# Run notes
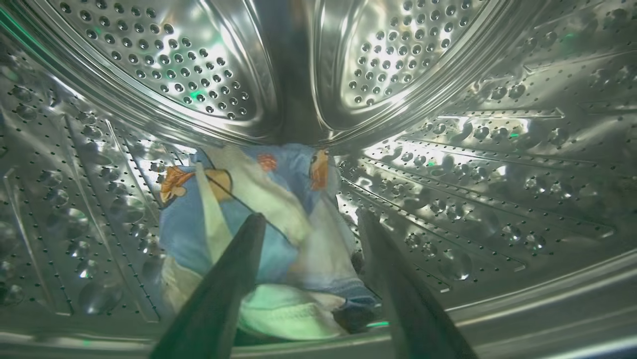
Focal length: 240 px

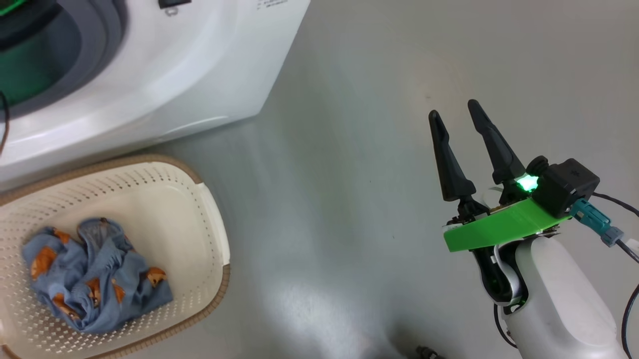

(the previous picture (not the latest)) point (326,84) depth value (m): 0.29
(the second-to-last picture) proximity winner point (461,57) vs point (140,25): point (140,25)
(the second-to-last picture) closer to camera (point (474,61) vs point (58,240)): point (58,240)
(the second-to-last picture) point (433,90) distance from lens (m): 0.30
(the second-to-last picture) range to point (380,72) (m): 0.29
